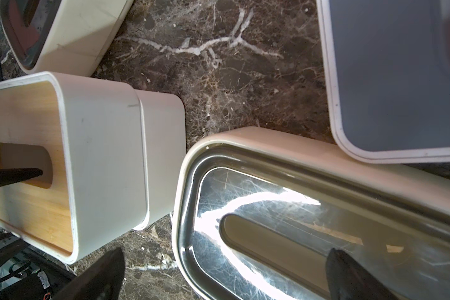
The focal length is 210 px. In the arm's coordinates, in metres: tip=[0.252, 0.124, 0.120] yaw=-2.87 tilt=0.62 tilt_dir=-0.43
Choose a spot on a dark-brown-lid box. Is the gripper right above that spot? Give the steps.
Dark-brown-lid box: at (350, 239)
Where the gripper would land: (258, 219)
Gap right in the picture ≈ 0.049 m
Gap up in the picture ≈ 0.001 m
Picture right, in the arm's axes = (cos(yaw), sin(yaw)) = (cos(-2.87), sin(-2.87)) = (-0.963, -0.268)
Picture up, in the arm's axes = (-sin(yaw), cos(yaw)) = (0.268, -0.963)
Move = gap right * picture right + gap up * picture up = 0.049 * (-0.963, -0.268) + 0.001 * (0.268, -0.963) = (-0.047, -0.014) m
Target = tip + move = (0.252, 0.124) + (-0.047, -0.014) = (0.205, 0.110) m
Length of the move = sqrt((-0.047)^2 + (-0.014)^2) = 0.049 m
Lined up (within 0.02 m)? 0.049 >= 0.02, so no
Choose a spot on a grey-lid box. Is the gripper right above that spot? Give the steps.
Grey-lid box: at (399, 58)
Where the gripper would land: (258, 219)
Gap right in the picture ≈ 0.065 m
Gap up in the picture ≈ 0.086 m
Picture right, in the arm's axes = (cos(yaw), sin(yaw)) = (cos(-2.87), sin(-2.87)) = (-0.963, -0.268)
Picture up, in the arm's axes = (-sin(yaw), cos(yaw)) = (0.268, -0.963)
Move = gap right * picture right + gap up * picture up = 0.065 * (-0.963, -0.268) + 0.086 * (0.268, -0.963) = (-0.040, -0.100) m
Target = tip + move = (0.252, 0.124) + (-0.040, -0.100) = (0.212, 0.024) m
Length of the move = sqrt((-0.040)^2 + (-0.100)^2) = 0.108 m
Lined up (within 0.02 m)? 0.108 >= 0.02, so no
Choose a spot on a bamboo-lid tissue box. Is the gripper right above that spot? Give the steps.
Bamboo-lid tissue box: at (99, 166)
Where the gripper would land: (258, 219)
Gap right in the picture ≈ -0.105 m
Gap up in the picture ≈ 0.026 m
Picture right, in the arm's axes = (cos(yaw), sin(yaw)) = (cos(-2.87), sin(-2.87)) = (-0.963, -0.268)
Picture up, in the arm's axes = (-sin(yaw), cos(yaw)) = (0.268, -0.963)
Move = gap right * picture right + gap up * picture up = -0.105 * (-0.963, -0.268) + 0.026 * (0.268, -0.963) = (0.108, 0.003) m
Target = tip + move = (0.252, 0.124) + (0.108, 0.003) = (0.360, 0.127) m
Length of the move = sqrt(0.108^2 + 0.003^2) = 0.108 m
Lined up (within 0.02 m)? 0.108 >= 0.02, so no
